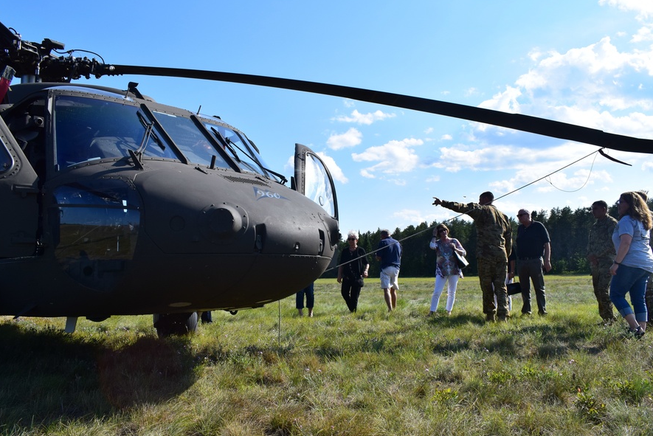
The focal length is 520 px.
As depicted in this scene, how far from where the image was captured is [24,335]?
6197mm

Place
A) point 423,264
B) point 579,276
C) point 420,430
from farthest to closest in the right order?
point 423,264
point 579,276
point 420,430

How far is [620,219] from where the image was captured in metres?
5.89

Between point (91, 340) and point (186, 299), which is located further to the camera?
point (91, 340)

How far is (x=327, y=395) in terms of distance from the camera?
3.80 metres

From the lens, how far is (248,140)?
220 inches

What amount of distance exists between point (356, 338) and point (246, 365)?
186 centimetres

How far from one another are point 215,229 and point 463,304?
951 centimetres

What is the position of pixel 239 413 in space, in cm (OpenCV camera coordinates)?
(-57, 128, 338)

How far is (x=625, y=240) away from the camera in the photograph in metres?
5.67

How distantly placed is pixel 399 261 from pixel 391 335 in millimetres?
3399

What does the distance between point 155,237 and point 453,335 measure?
4.07 metres

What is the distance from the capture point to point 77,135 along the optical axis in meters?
4.19

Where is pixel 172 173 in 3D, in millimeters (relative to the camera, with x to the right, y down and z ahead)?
(-1094, -313, 3691)

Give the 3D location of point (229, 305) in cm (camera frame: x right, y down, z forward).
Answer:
(-72, 65, 388)

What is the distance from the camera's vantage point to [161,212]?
3372 mm

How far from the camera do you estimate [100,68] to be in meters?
6.21

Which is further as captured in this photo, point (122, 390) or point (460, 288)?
point (460, 288)

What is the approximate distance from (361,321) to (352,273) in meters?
1.81

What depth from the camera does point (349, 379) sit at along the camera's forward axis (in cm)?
420

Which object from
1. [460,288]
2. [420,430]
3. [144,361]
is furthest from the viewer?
[460,288]

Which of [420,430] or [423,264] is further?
[423,264]

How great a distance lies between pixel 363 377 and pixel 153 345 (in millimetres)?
2384
